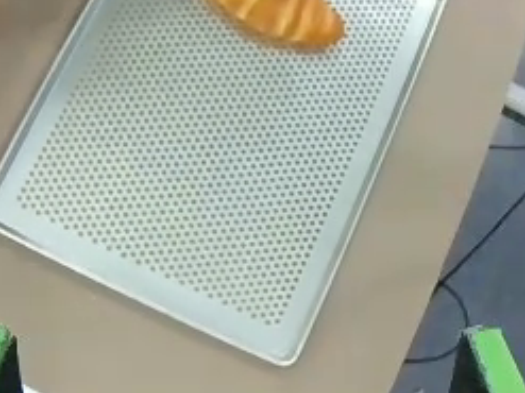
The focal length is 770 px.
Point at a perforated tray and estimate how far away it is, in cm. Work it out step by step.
Position in the image: (188, 164)
Endpoints: (72, 33), (370, 179)
Size in pixels = √((370 − 72)² + (179 − 33)²) = 332 px
Physical size ≈ 30.4 cm
Depth = focal length × physical size / size in pixels = 770 × 30.4 / 332 = 70.5 cm
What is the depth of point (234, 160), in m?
0.69
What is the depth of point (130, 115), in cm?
68.7
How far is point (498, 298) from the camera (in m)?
1.62
